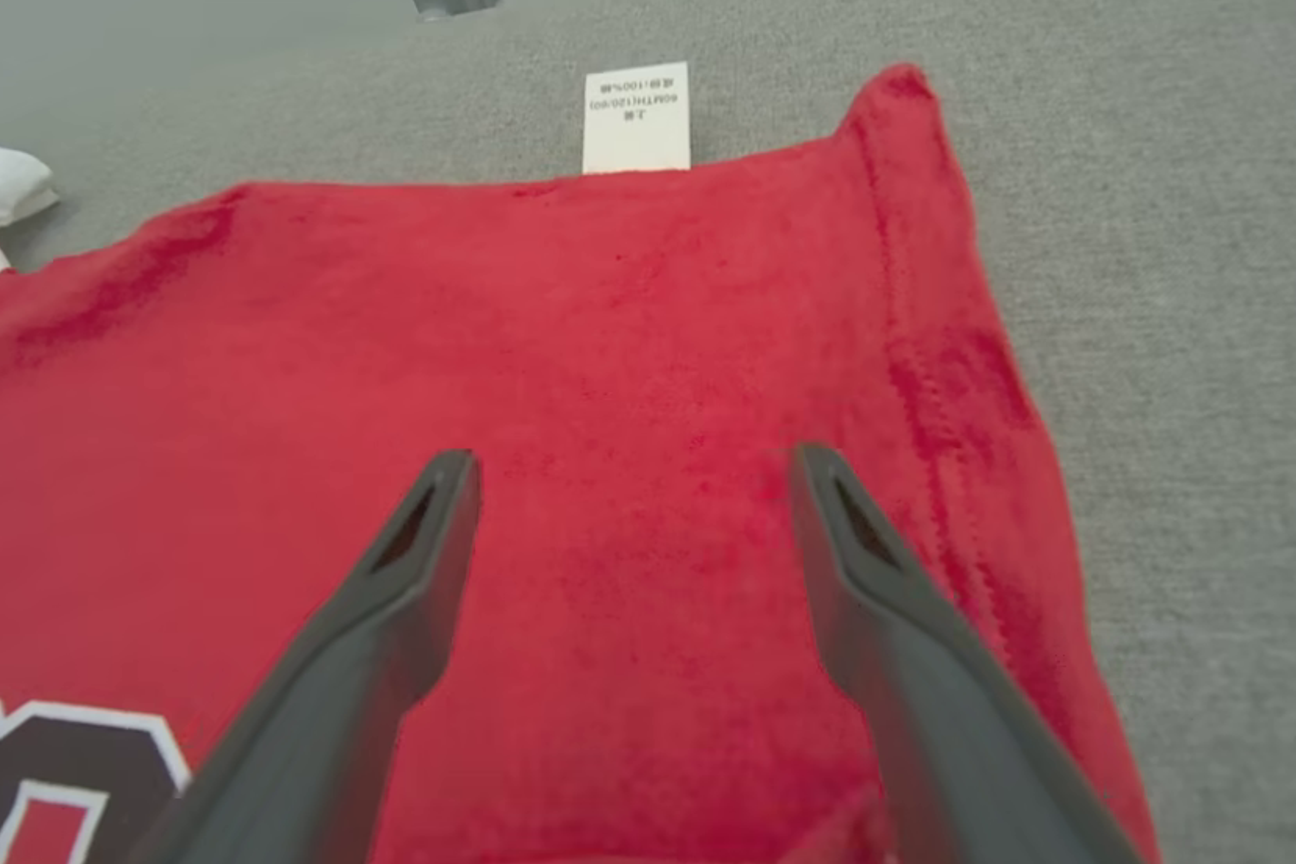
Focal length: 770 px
**How wide is the small white tag, so I know how far to open the claw?
a: 14 mm
b: 45 mm
c: 8 mm
d: 26 mm**
d: 26 mm

